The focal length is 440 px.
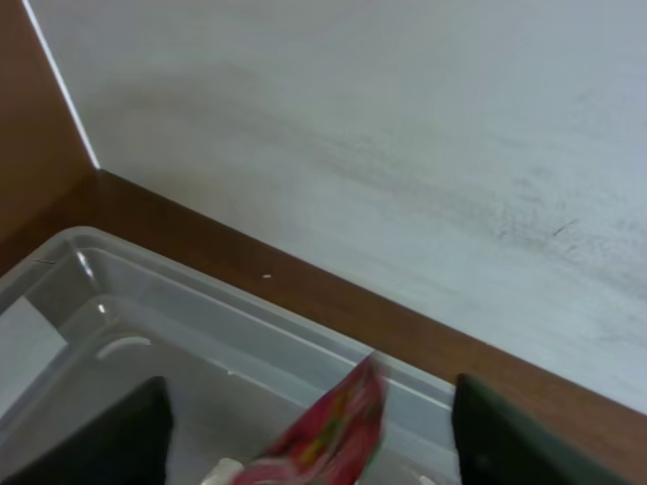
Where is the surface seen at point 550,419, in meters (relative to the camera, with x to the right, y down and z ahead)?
(0.173, 0.135, 0.334)

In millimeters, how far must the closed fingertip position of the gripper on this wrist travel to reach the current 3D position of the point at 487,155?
199

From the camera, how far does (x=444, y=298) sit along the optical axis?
355mm

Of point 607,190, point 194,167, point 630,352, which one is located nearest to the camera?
point 607,190

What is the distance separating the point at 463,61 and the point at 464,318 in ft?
0.694

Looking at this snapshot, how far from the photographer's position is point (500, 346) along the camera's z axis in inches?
14.26

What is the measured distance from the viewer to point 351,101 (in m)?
0.271

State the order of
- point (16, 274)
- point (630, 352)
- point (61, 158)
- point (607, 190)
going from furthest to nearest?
1. point (61, 158)
2. point (630, 352)
3. point (16, 274)
4. point (607, 190)

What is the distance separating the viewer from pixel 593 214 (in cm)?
24.3

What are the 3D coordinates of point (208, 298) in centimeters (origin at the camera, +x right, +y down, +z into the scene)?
(-7.5, 3.6, 28.4)

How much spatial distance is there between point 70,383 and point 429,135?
0.999 ft

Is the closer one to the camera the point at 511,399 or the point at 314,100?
the point at 314,100

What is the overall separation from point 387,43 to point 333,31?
3.2cm

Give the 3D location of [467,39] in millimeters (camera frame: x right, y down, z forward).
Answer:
(70, -100, 216)

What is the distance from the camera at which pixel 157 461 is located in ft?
0.281

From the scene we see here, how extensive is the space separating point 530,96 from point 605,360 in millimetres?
209

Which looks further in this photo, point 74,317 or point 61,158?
point 61,158

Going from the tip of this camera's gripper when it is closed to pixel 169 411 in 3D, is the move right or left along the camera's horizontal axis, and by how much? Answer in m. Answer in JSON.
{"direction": "left", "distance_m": 0.031}

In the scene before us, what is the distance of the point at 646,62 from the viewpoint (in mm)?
190

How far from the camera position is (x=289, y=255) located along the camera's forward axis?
1.374ft

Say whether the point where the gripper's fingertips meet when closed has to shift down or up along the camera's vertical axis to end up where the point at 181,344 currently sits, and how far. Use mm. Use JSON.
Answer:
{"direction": "down", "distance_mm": 46}

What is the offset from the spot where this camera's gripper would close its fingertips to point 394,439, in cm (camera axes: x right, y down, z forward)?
(5.2, 10.5, 21.2)

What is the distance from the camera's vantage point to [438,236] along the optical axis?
0.310 m

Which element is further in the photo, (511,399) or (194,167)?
(194,167)

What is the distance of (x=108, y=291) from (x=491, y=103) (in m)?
0.303

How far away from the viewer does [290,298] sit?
0.389 meters

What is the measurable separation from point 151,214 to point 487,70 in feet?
1.125
